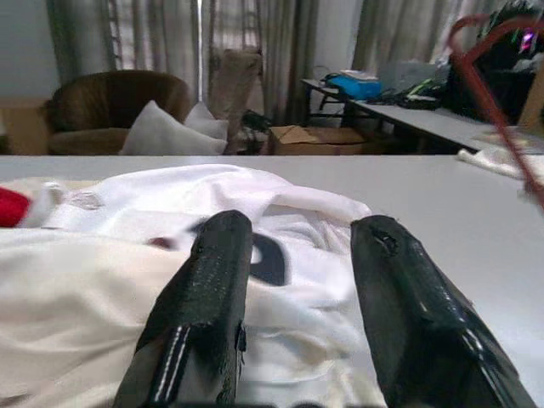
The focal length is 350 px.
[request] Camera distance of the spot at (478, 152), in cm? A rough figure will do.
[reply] 82 centimetres
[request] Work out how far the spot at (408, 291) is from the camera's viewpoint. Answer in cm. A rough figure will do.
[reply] 7 centimetres
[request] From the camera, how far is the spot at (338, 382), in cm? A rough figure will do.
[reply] 23 centimetres
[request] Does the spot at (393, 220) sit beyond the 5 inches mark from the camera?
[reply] No
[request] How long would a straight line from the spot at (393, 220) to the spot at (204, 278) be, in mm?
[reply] 50 millimetres
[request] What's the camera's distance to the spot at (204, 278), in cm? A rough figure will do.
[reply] 7 centimetres
